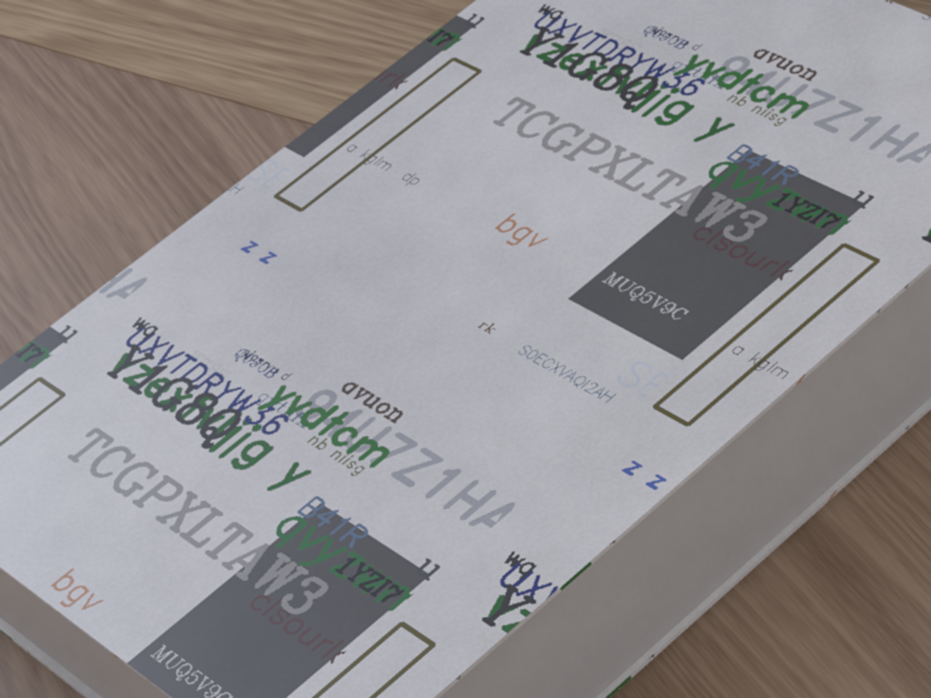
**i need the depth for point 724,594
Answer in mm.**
I'd estimate 628 mm.

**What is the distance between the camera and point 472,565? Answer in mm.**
The depth is 604 mm.

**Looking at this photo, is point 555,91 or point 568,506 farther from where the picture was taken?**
That's point 555,91.

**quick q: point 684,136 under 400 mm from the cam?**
no

